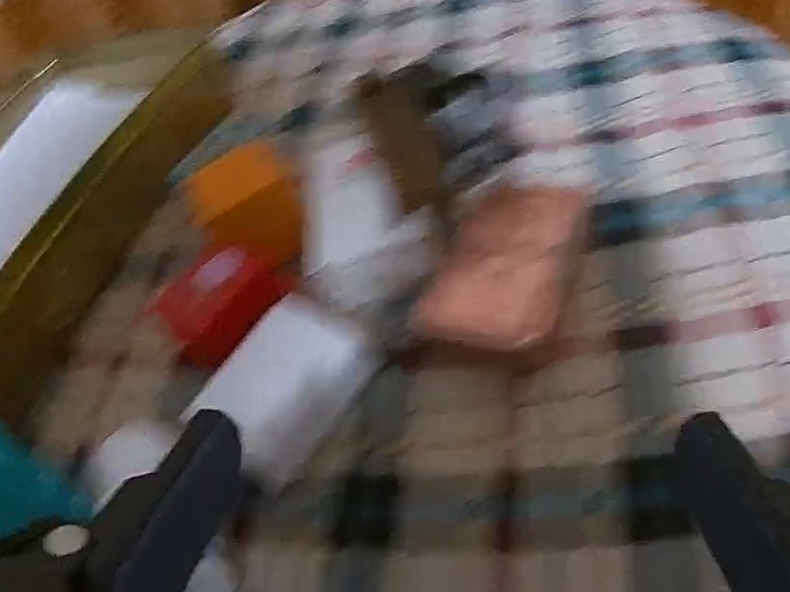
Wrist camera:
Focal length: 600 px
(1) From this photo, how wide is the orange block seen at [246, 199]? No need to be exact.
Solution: 4 centimeters.
